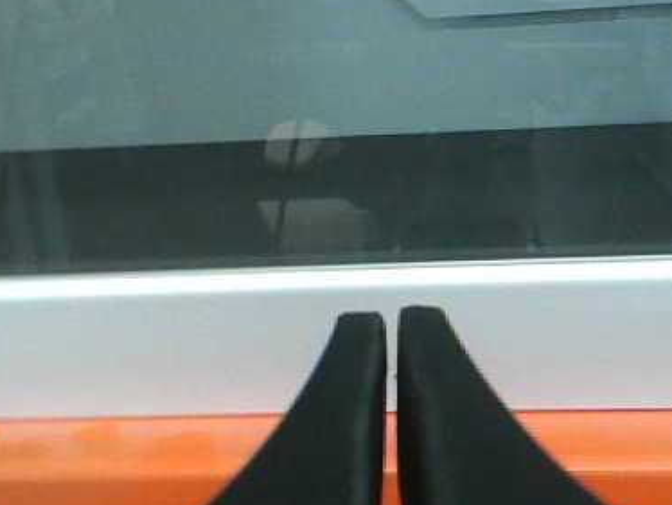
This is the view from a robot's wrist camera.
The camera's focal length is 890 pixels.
How far off is the point at <24, 290> from whoever took this picture (centimeters)? Leave out the unit.
=> 22.1
closer one? the point at <331, 419> / the point at <539, 6>
=> point at <331, 419>
Is the point at <211, 342> farther from the camera than the point at <426, 491>, or is it the other way around?
=> point at <211, 342>
If I'm looking through this camera, how far away is the point at <69, 491> (centimeters)? Leave out the unit.
=> 21.6
